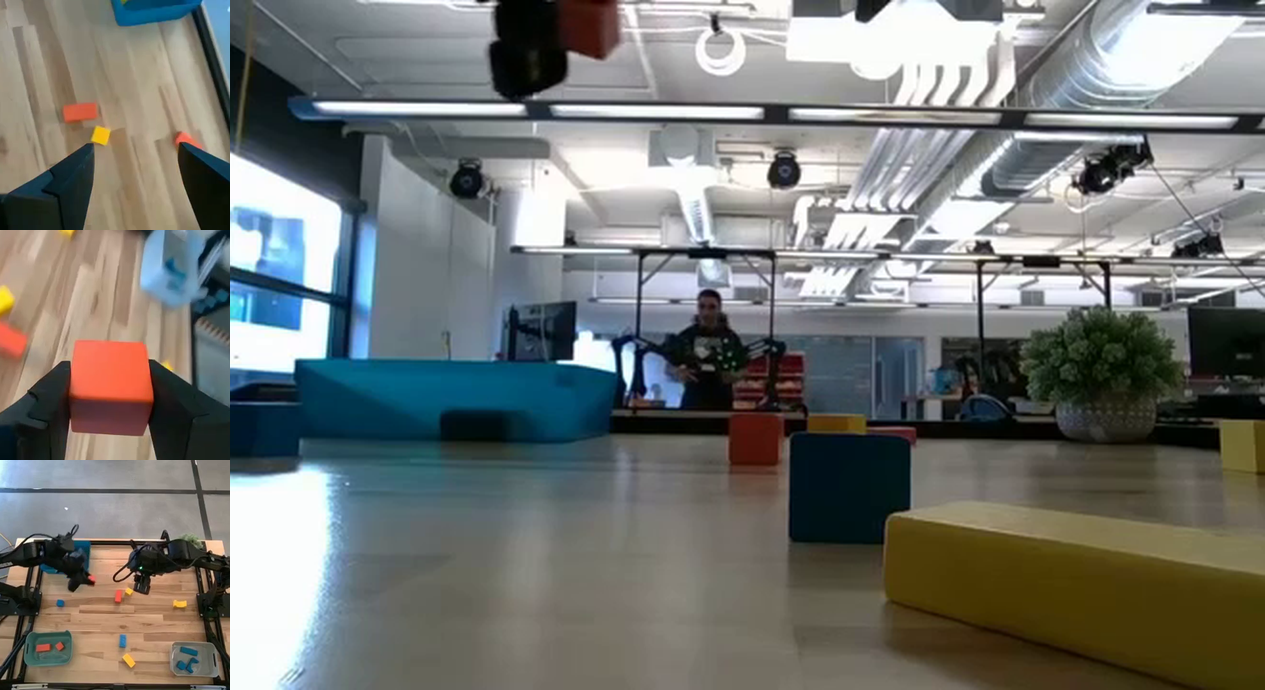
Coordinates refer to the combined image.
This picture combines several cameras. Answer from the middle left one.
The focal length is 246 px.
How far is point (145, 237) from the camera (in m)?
0.667
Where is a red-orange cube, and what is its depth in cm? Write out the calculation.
Position in the image: (110, 381)
Opposite edges: (110, 434), (113, 341)
Span in the image = √((113 − 110)² + (434 − 341)²) = 93 px
Real span ≈ 3.8 cm
Distance from the camera = focal length × real span / span in the image = 246 × 3.8 / 93 = 10.1 cm
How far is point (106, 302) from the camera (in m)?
0.511
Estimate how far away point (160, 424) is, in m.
0.079
